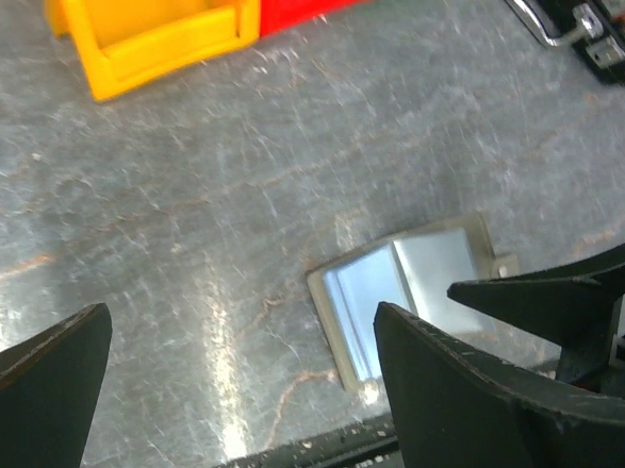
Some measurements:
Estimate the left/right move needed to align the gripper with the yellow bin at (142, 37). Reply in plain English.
That's 5.9 cm left.
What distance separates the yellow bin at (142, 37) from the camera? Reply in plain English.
Roughly 26.7 cm from the viewpoint.
